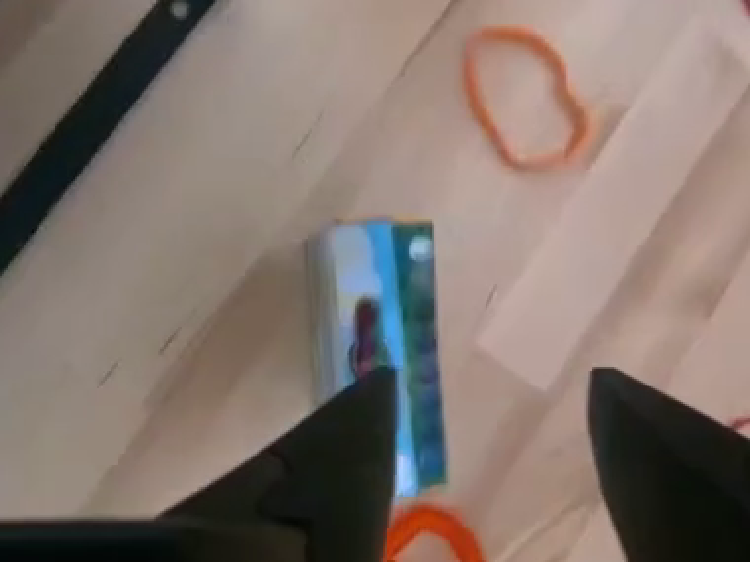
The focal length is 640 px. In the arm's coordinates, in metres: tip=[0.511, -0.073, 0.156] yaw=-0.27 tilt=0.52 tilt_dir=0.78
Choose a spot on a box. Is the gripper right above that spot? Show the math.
Box: pixel (385, 342)
Going straight down, the gripper lands at: (359, 372)
Offset right in the picture ~ -0.008 m (measured in the arm's xy plane; from this camera angle, the point appears right of the landing spot)
Offset up in the picture ~ 0.011 m
Picture right, in the arm's axes = (cos(yaw), sin(yaw)) = (cos(-0.27), sin(-0.27)) = (0.964, -0.267)
Picture up, in the arm's axes = (-sin(yaw), cos(yaw)) = (0.267, 0.964)
Move = offset right * picture right + offset up * picture up = -0.008 * (0.964, -0.267) + 0.011 * (0.267, 0.964) = (-0.005, 0.013) m
New position = tip + move = (0.511, -0.073) + (-0.005, 0.013) = (0.506, -0.060) m
Distance to move = sqrt((-0.005)**2 + 0.013**2) = 0.014 m
Lined up (within 0.02 m)? 0.014 < 0.02, so yes
